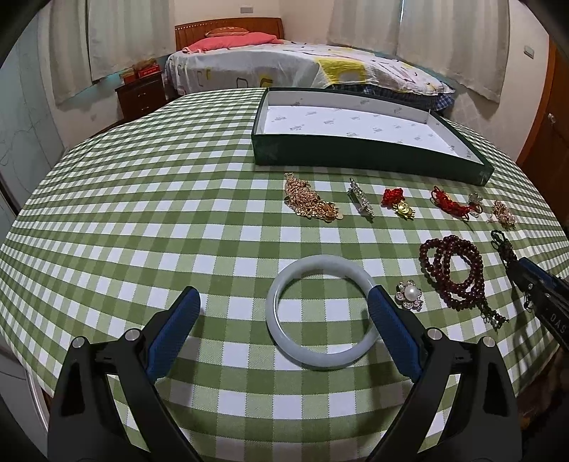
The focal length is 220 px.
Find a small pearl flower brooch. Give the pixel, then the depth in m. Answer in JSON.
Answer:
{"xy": [409, 295], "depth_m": 0.121}

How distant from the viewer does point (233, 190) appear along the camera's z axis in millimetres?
193

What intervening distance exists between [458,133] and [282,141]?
0.321 meters

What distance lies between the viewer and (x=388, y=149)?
197 millimetres

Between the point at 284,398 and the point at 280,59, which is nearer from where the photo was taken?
the point at 284,398

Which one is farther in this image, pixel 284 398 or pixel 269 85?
pixel 269 85

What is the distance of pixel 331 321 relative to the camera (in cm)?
11.9

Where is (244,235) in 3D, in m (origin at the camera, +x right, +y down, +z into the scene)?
(-0.029, 0.005, 0.160)

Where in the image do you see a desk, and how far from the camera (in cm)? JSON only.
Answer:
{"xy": [142, 213], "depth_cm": 17.4}

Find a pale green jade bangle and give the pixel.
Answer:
[320,313]

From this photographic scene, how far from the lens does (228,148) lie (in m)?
0.245

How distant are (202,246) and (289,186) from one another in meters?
0.093

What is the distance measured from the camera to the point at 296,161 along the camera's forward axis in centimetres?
21.4

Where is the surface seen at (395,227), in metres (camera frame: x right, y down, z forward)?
(0.093, -0.002, 0.168)

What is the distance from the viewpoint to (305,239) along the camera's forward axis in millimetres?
159

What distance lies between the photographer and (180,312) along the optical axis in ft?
0.282

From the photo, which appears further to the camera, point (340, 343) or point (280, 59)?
point (280, 59)

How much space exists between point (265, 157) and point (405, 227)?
14.7cm

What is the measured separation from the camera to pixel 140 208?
7.06 inches

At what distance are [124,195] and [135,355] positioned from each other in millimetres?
205
